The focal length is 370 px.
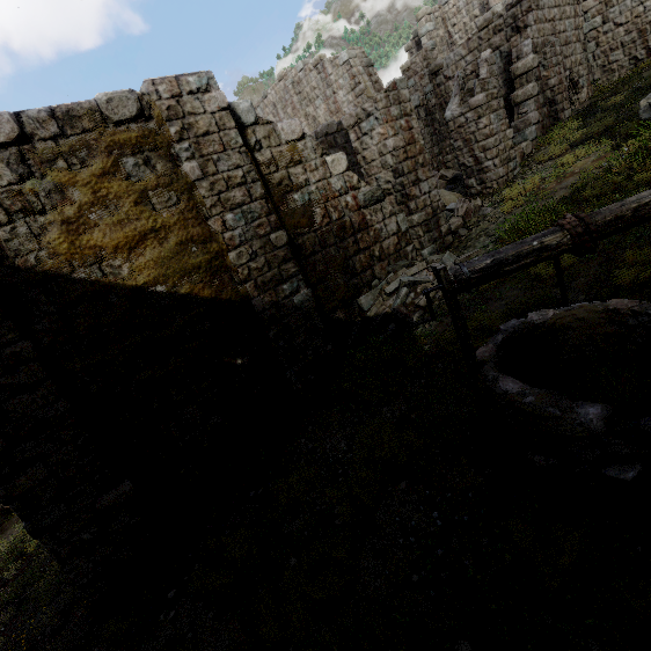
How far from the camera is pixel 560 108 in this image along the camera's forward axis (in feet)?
49.4

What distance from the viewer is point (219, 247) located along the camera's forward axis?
7.02 meters

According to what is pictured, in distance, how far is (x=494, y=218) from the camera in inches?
413

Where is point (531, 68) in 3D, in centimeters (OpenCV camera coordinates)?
(778, -970, 1438)

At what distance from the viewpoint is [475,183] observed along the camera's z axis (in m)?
13.2

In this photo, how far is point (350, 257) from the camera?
9144 millimetres

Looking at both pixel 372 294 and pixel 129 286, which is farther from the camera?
pixel 372 294

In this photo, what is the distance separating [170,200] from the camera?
6682 mm

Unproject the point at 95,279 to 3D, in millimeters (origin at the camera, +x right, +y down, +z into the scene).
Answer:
(-3734, -733, 5981)

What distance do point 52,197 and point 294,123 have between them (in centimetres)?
494

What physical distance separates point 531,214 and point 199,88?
23.7 feet

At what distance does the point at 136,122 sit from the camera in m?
6.32

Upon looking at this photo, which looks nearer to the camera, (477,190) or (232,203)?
(232,203)

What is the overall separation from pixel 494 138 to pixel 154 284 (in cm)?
1151

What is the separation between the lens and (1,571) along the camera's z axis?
883cm

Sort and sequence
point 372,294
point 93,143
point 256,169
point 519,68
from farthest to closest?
point 519,68 → point 372,294 → point 256,169 → point 93,143

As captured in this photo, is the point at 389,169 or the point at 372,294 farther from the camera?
the point at 389,169

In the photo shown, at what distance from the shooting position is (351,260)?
9.17m

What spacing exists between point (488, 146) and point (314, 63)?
15495 mm

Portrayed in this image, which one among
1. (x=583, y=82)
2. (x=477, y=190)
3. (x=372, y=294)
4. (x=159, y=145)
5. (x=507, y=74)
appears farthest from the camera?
(x=583, y=82)

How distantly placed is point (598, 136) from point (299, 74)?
19184 millimetres

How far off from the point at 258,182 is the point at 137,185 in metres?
2.19

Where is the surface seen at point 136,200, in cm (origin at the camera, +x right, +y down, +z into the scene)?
(-323, -211, 632)
